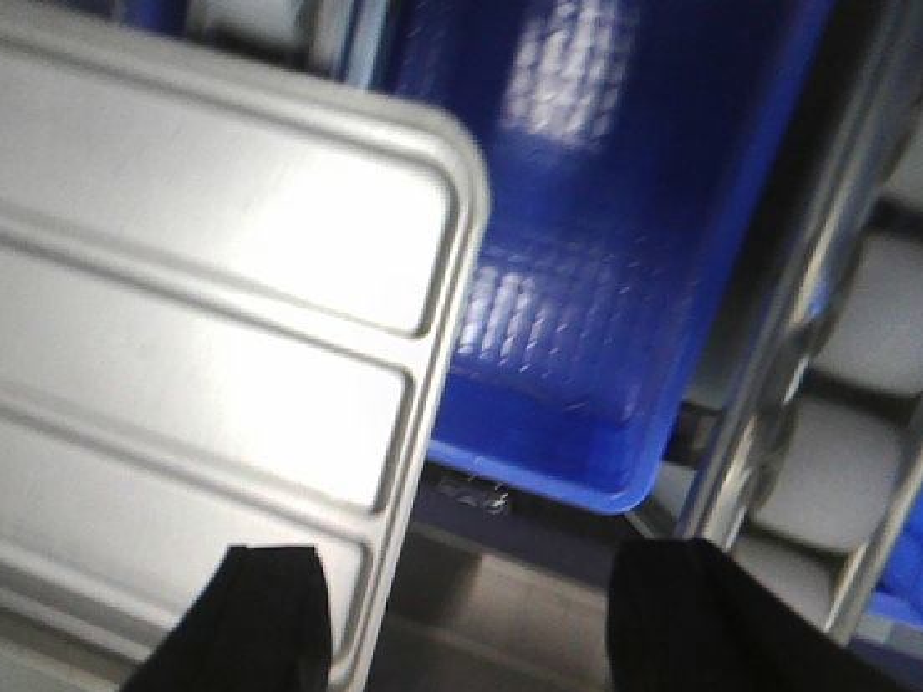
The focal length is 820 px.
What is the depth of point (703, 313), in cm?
54.4
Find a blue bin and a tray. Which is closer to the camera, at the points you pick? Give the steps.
Blue bin: at (587, 301), depth ≈ 69.8 cm
Tray: at (154, 333), depth ≈ 20.4 cm
Compare the depths: 20.4 < 69.8
Closer to the camera: tray
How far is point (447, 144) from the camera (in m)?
0.176
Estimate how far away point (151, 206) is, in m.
0.195
